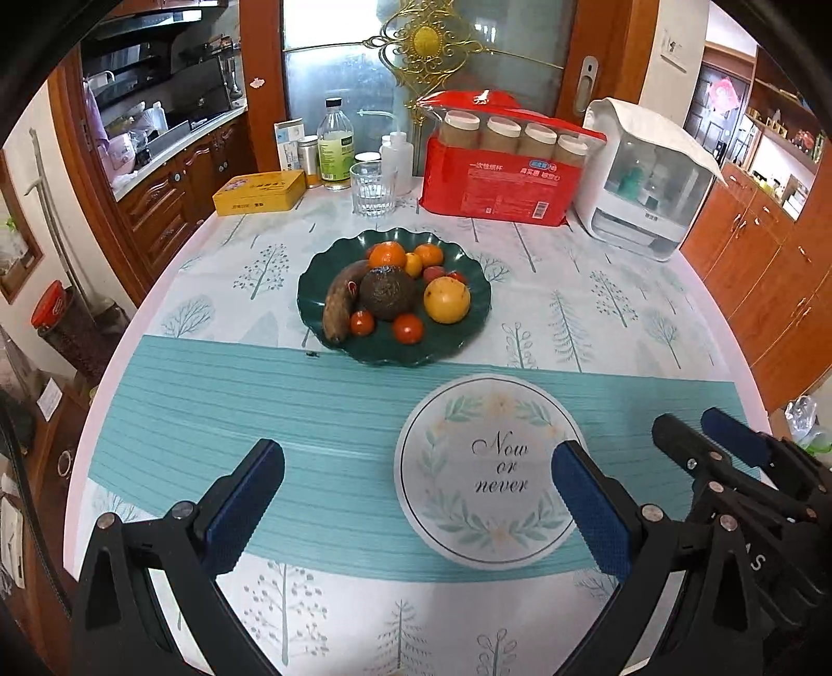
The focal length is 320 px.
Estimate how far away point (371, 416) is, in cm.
31.6
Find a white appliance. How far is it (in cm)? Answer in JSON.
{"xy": [642, 189], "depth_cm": 44.4}
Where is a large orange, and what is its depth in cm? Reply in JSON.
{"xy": [388, 252], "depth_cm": 37.9}
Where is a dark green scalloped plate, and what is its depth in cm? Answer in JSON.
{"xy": [443, 341], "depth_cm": 36.3}
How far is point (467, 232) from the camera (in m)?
0.519
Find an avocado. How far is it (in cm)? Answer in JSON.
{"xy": [388, 289], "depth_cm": 34.1}
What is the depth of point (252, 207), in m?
0.533
